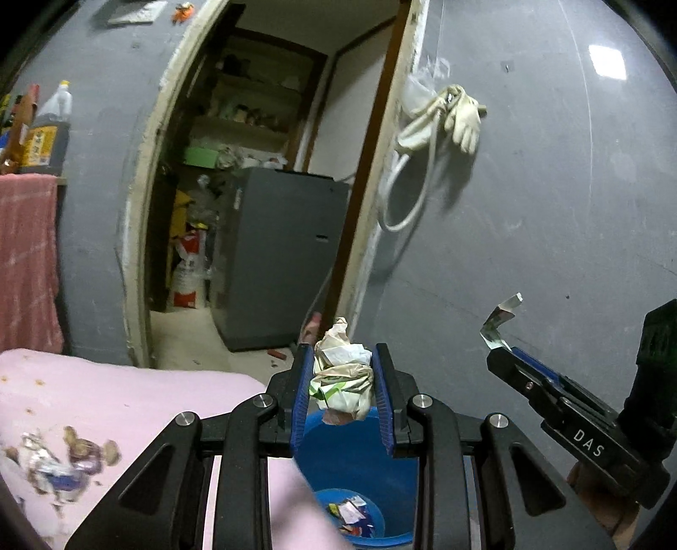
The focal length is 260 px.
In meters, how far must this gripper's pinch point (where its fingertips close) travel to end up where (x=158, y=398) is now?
0.24

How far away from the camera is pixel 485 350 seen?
0.60 m

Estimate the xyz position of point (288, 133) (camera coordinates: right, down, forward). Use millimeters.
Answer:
(-393, -1162, 1719)

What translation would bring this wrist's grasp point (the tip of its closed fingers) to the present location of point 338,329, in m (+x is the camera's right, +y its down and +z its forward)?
(0.000, -0.012, 0.002)

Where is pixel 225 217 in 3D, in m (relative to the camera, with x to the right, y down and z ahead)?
(-0.564, -0.333, 1.164)

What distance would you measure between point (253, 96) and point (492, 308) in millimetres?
2010

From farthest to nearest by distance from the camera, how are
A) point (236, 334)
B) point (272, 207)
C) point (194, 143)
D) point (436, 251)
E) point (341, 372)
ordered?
point (194, 143) > point (236, 334) > point (272, 207) > point (436, 251) > point (341, 372)

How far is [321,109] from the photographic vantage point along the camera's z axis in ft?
5.20

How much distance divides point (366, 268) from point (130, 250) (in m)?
0.74

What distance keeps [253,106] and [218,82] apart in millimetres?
354

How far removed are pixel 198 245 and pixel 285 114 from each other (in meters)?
1.18

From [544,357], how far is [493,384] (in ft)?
0.53

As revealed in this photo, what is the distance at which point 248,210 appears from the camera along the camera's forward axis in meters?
0.95

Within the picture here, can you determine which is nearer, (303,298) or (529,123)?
(529,123)

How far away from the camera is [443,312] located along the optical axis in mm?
730

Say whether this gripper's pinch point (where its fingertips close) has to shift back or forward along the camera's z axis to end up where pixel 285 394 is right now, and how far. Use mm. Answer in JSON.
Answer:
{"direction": "back", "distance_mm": 48}

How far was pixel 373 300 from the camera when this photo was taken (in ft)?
3.09

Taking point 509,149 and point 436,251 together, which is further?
point 436,251

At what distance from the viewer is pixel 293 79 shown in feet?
5.06

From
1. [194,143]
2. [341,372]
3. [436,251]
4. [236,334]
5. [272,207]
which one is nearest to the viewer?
[341,372]

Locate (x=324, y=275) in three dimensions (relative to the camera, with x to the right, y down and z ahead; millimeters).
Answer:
(-77, -47, 1268)

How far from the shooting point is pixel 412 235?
84.9 cm

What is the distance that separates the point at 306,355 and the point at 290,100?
2128 mm

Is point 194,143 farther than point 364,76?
Yes

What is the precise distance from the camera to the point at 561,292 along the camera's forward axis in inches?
17.07

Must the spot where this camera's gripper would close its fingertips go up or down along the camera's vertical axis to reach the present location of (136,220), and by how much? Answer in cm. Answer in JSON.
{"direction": "up", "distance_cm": 19.5}

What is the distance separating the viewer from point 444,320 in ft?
2.37
